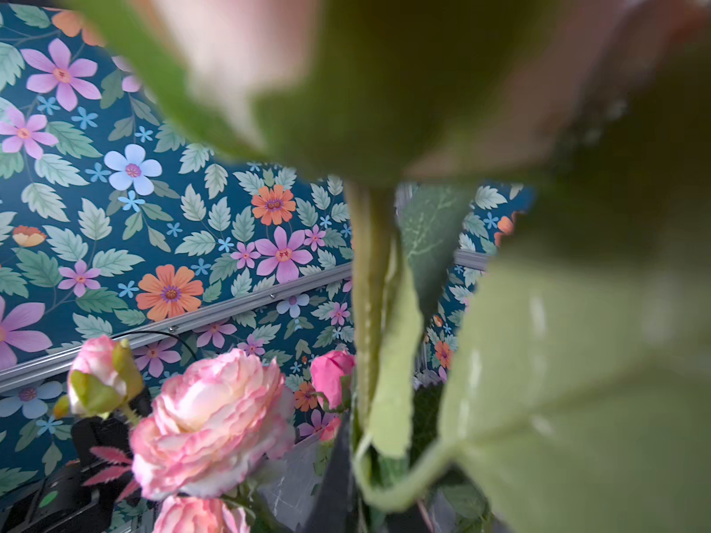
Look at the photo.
- the surface at (29, 250) depth from viewpoint (inches): 20.4
- the surface at (106, 355) depth from viewpoint (inches): 5.6
- viewer distance to the surface at (35, 323) (inches): 21.2
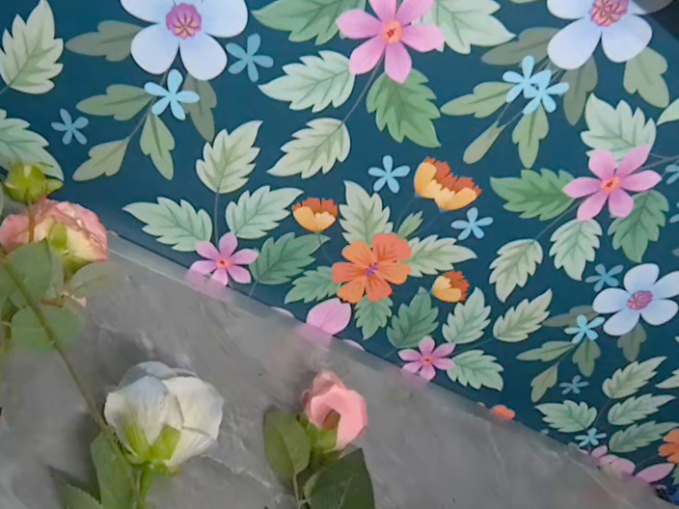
- the surface at (470, 150) depth from viewpoint (inches): 21.0
- the surface at (133, 359) depth from viewpoint (inches): 18.3
- viewer distance to the surface at (407, 231) (inches): 22.8
